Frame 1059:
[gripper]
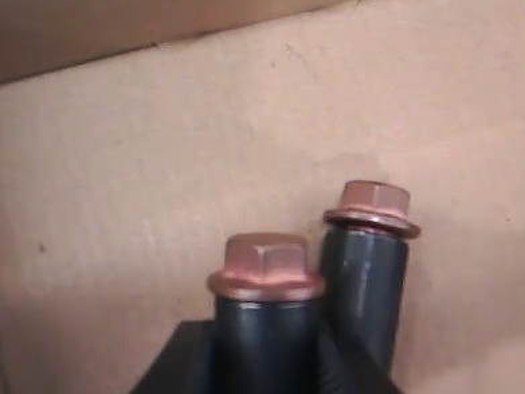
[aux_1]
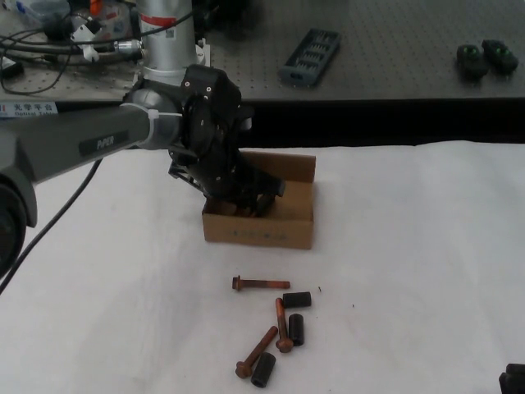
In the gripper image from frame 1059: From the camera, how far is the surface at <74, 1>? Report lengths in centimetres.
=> 12.2 centimetres
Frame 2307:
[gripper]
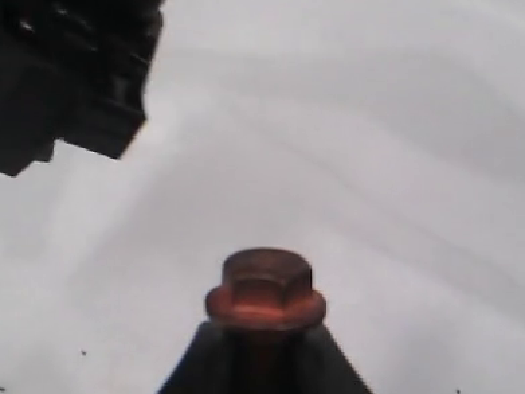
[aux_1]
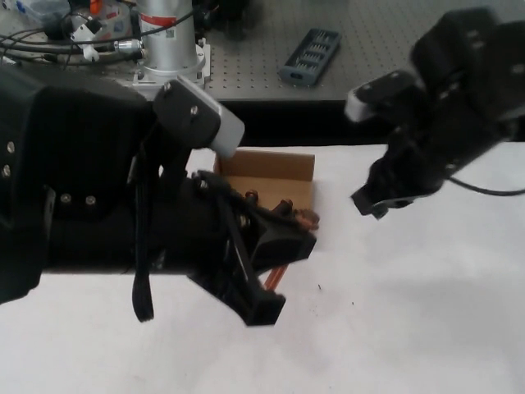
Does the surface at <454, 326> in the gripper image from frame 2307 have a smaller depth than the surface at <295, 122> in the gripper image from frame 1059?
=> No
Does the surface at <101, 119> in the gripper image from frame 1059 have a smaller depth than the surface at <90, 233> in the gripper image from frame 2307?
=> Yes
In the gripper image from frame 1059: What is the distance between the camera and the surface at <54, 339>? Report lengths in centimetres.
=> 13.5 centimetres
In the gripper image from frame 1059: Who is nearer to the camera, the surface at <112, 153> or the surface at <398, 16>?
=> The surface at <112, 153>
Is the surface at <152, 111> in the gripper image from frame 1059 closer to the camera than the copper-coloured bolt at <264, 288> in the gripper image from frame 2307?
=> No
